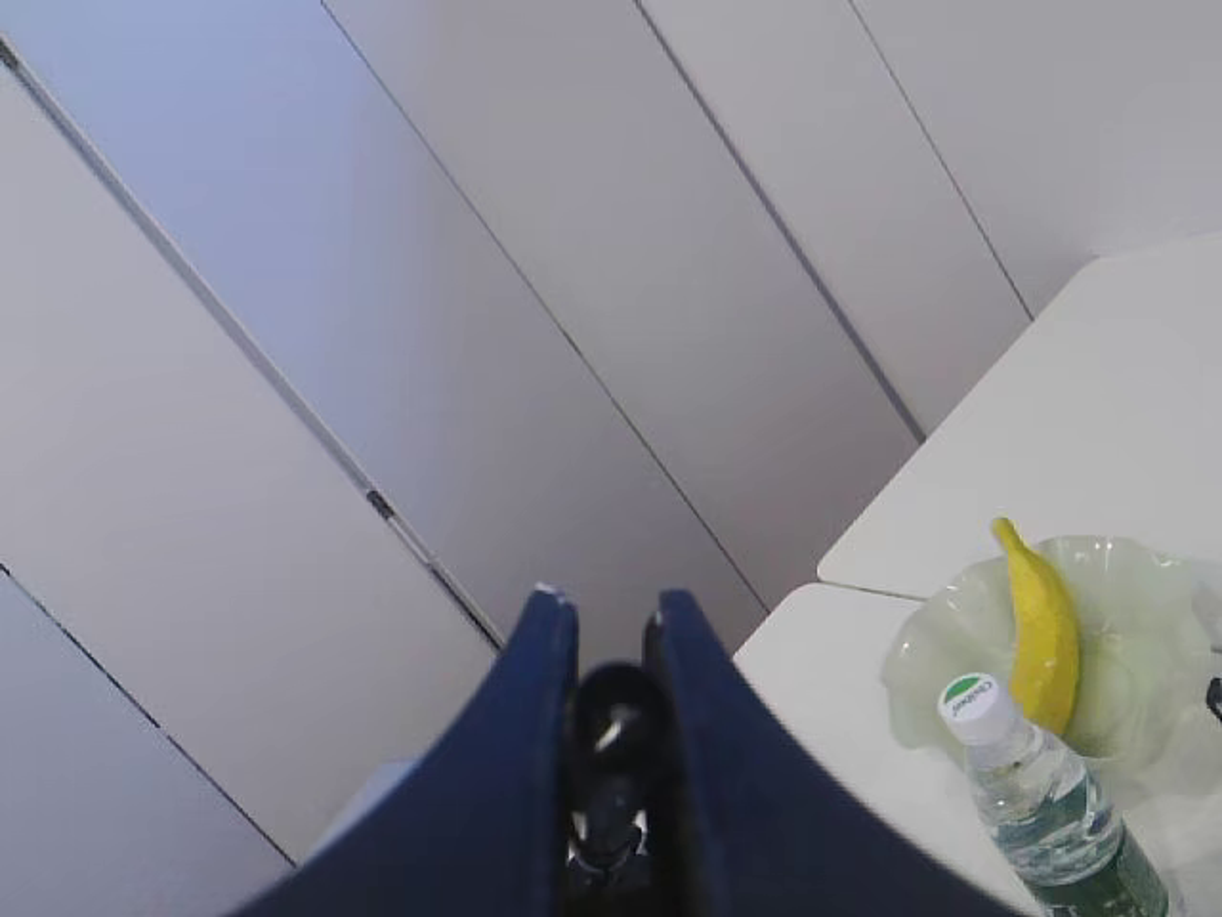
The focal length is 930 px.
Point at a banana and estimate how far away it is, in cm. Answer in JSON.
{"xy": [1041, 623], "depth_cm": 66.9}
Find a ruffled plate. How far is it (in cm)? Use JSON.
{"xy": [1146, 633], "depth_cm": 64.6}
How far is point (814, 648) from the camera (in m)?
0.870
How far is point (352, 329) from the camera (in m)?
1.316
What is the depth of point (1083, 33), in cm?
104.9
